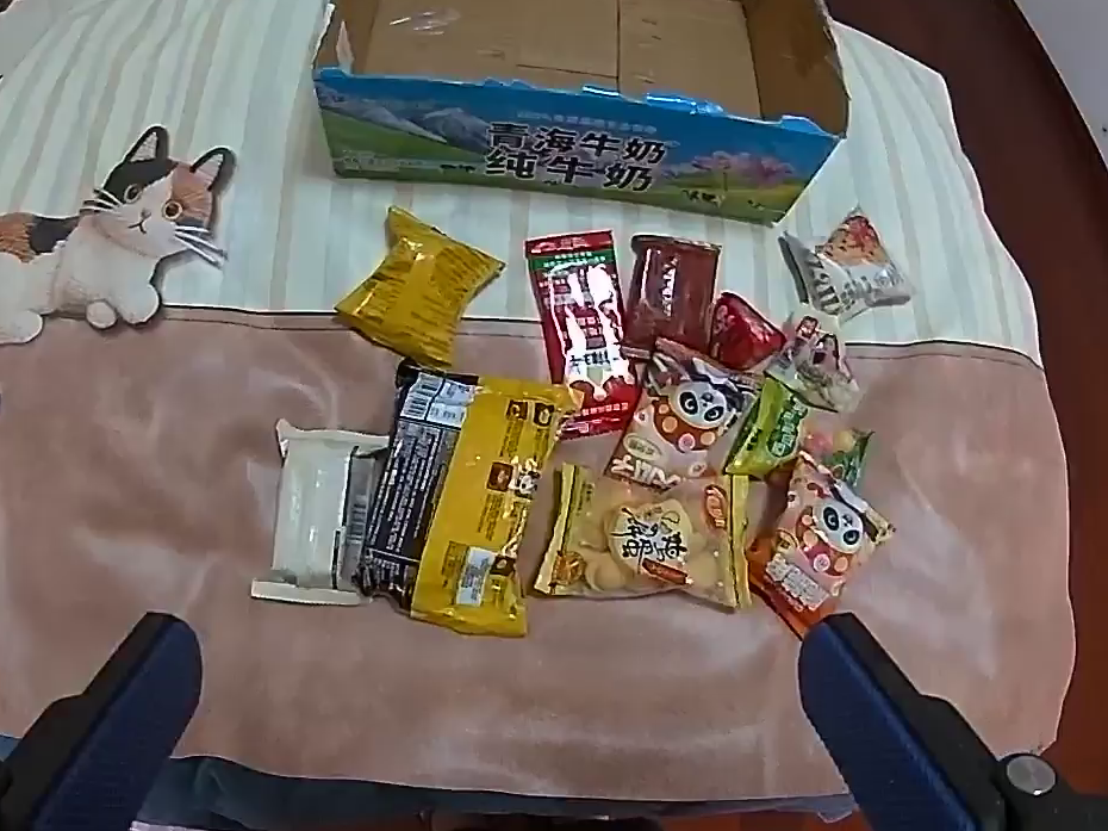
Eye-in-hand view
How far does the orange panda packet at (x=823, y=537) lie from the point of view of this shot (meters)? Use a full sentence.
=> The depth of the orange panda packet at (x=823, y=537) is 0.436 metres.
Check the length of the long red packet at (x=572, y=267). Give it in meters. Use a full sentence.
=> The real-world length of the long red packet at (x=572, y=267) comes to approximately 0.146 metres.
Would you mind estimating how wide the long red packet at (x=572, y=267) is (meters)? Use a full sentence.
=> A gripper closing on the long red packet at (x=572, y=267) needs an opening of about 0.056 metres.
Camera-to-yellow packet at (x=406, y=305) range (meters)? Use a full sentence.
=> The camera is separated from the yellow packet at (x=406, y=305) by 0.488 metres.
Give an estimate of the distance between the yellow packet at (x=406, y=305) and the orange panda packet at (x=823, y=537). Give it in meters. Use a full sentence.
=> The yellow packet at (x=406, y=305) and the orange panda packet at (x=823, y=537) are 0.316 metres apart.
